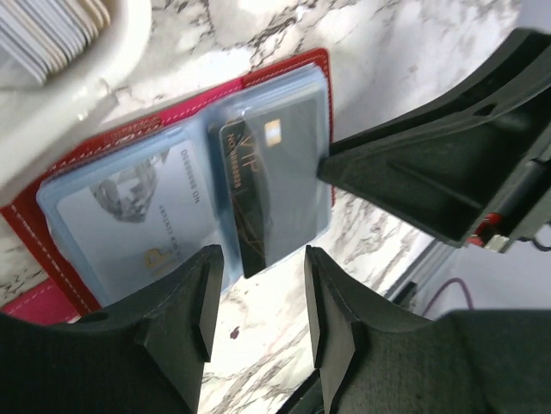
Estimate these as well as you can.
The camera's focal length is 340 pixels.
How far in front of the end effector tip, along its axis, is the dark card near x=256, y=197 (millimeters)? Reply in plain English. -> The dark card near x=256, y=197 lies ahead of the gripper tips, along the gripper axis, by 24 millimeters.
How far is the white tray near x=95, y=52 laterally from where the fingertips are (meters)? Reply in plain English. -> I need to move sideways to line up with the white tray near x=95, y=52, and the move is 0.025 meters to the left.
